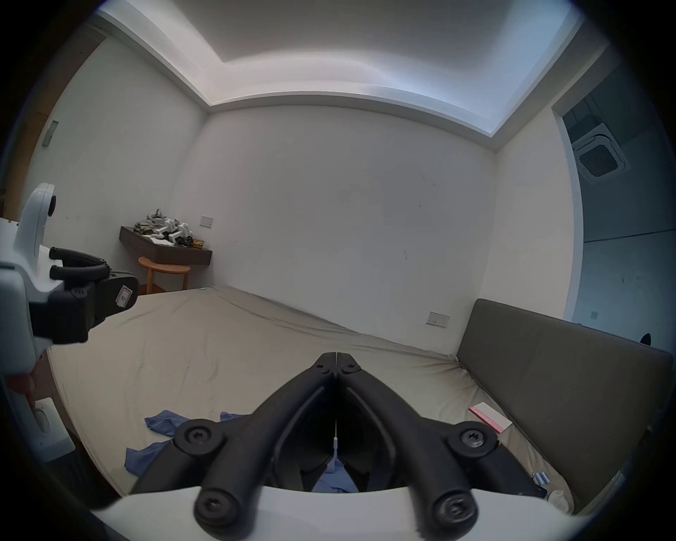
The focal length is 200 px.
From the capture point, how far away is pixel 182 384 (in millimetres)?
411

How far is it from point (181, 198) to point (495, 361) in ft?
10.084

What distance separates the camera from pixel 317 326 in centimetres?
130.1

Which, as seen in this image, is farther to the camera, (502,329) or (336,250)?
(336,250)

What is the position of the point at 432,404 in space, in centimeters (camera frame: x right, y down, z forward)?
(40.6, 57.5, 67.3)

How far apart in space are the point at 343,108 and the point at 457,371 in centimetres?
229.5

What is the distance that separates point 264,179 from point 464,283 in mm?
1828

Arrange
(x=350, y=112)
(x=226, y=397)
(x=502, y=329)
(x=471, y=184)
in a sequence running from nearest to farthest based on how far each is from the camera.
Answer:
(x=226, y=397), (x=502, y=329), (x=471, y=184), (x=350, y=112)

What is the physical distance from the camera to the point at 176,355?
515mm

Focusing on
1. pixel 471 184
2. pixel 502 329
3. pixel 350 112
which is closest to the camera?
pixel 502 329

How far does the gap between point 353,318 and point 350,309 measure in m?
0.072

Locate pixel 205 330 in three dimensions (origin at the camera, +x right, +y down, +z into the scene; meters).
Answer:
(-0.610, 0.277, 0.764)

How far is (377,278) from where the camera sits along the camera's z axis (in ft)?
4.669

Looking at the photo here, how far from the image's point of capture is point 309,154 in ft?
4.853

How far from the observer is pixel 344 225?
145.1 centimetres

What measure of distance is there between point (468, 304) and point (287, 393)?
1.629 m

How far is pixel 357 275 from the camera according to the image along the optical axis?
1.441 m

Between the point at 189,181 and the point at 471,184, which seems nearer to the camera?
the point at 471,184

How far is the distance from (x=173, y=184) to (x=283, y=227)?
1632 mm

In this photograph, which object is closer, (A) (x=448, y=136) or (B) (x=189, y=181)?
(A) (x=448, y=136)

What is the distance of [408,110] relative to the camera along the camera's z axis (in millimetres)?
1254

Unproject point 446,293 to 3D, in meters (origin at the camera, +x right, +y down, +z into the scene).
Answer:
(0.811, 0.170, 1.349)

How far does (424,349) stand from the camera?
53.57 inches
